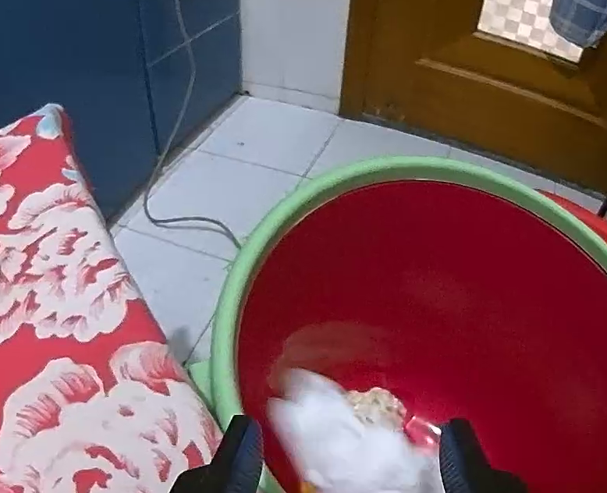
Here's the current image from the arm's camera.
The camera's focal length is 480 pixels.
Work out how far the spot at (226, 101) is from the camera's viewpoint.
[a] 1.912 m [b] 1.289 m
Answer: [b] 1.289 m
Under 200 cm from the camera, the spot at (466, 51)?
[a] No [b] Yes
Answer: [b] Yes
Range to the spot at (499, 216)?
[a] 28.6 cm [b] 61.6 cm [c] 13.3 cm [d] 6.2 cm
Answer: [a] 28.6 cm
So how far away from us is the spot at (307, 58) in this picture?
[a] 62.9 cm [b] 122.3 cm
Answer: [b] 122.3 cm
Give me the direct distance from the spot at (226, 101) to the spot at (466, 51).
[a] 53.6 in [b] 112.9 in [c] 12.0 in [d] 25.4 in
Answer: [d] 25.4 in
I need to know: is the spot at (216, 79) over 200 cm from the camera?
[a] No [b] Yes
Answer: [a] No
